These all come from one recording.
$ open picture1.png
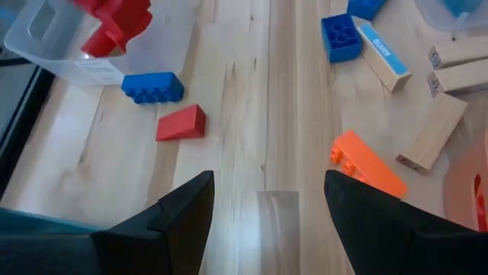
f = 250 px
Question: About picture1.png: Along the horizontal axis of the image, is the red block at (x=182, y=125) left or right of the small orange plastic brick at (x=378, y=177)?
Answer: left

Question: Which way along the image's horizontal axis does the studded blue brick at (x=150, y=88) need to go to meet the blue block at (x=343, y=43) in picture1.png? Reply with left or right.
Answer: right

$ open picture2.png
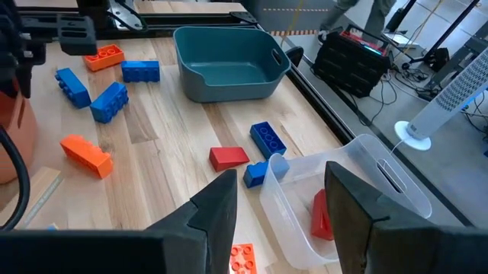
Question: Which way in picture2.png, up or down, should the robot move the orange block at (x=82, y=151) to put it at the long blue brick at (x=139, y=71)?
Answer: up

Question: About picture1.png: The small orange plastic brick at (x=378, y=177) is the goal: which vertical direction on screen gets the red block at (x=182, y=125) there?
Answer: down

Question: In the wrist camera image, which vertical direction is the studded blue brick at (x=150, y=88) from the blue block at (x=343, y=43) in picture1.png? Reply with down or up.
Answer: down

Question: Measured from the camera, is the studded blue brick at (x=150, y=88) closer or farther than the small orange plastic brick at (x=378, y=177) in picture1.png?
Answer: farther

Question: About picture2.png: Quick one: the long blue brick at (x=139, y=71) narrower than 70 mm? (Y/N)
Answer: Y

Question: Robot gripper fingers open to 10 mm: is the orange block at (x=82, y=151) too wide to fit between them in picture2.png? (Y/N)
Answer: Y

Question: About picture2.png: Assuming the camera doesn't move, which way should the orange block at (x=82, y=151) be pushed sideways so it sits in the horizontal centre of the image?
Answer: right

